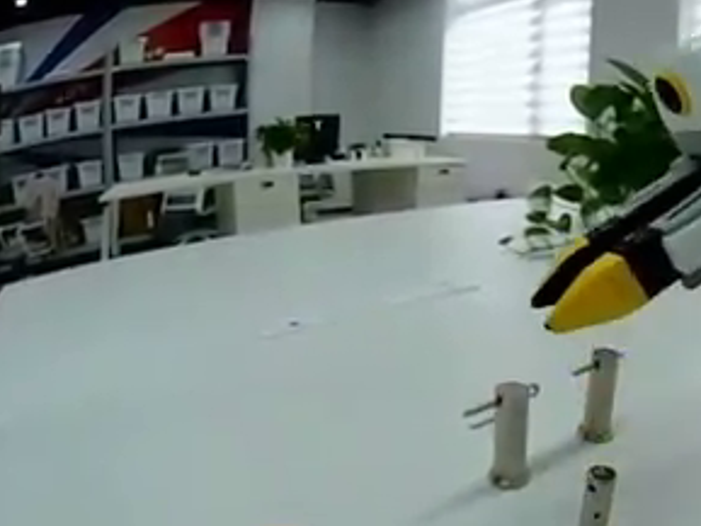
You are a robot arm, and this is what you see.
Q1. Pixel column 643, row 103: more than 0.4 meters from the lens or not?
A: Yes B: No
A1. A: Yes

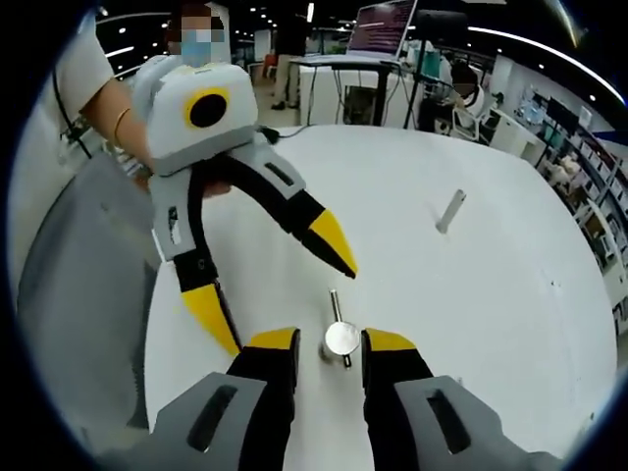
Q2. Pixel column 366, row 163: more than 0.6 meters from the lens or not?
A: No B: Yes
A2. A: No

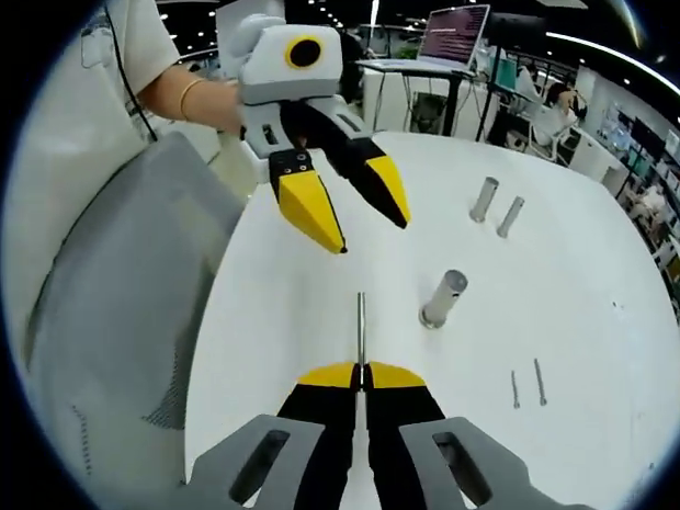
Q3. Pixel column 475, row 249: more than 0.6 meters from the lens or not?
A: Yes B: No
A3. B: No

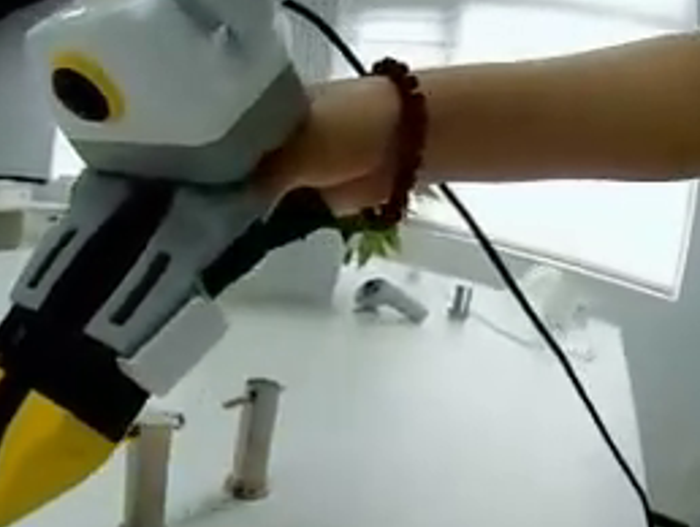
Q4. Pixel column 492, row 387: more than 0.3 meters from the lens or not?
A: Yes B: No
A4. A: Yes

